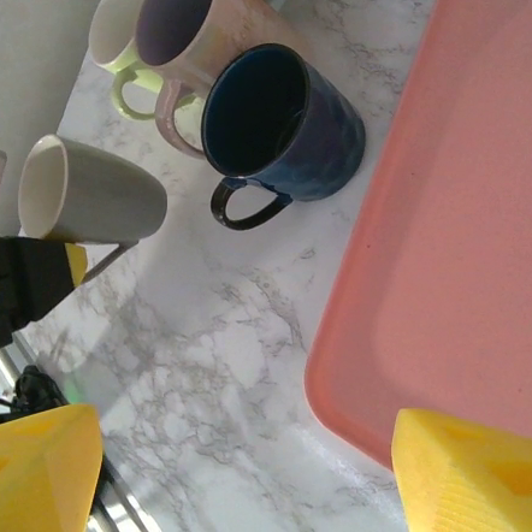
Q: If a printer prints this photo starting from its bottom edge, which of the pink mug seen at <218, 7> or the navy mug seen at <314, 129> gets printed first?
A: the navy mug
Q: After the wrist spins the camera half a turn around its viewing axis, where would the navy mug seen at <314, 129> be relative to the pink mug seen at <218, 7>: left or right?
A: left
Q: If a gripper meant to grasp the rightmost of the pink mug seen at <218, 7> or the navy mug seen at <314, 129> in the image slipped onto the other one, which did it end up grasping?
A: the pink mug
Q: If the picture loses rows of pixels from its bottom, does the navy mug seen at <314, 129> outlast the pink mug seen at <218, 7>?
A: no
